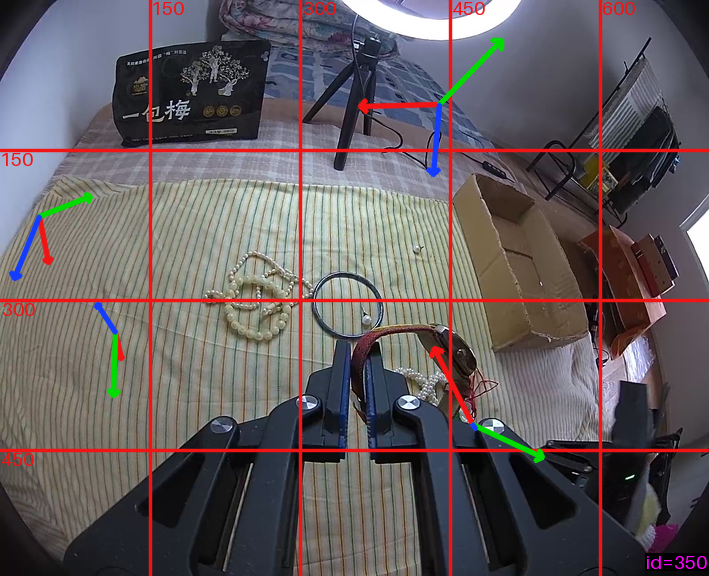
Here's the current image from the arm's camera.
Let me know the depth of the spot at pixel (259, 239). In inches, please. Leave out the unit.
10.4
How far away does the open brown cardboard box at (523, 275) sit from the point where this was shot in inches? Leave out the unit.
14.6
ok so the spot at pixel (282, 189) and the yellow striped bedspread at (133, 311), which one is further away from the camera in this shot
spot at pixel (282, 189)
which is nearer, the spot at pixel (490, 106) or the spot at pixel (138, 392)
spot at pixel (138, 392)
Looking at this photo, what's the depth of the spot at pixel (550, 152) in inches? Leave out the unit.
59.7
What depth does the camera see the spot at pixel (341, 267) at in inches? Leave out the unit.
10.9
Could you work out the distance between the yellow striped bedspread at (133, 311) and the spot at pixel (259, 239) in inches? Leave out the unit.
5.7
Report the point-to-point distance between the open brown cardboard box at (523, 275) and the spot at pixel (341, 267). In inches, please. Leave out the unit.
11.5
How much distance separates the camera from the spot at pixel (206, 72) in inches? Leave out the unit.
9.6
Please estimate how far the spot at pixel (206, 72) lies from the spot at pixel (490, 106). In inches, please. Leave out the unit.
73.5
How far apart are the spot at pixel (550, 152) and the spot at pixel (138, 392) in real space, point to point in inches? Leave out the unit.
94.2
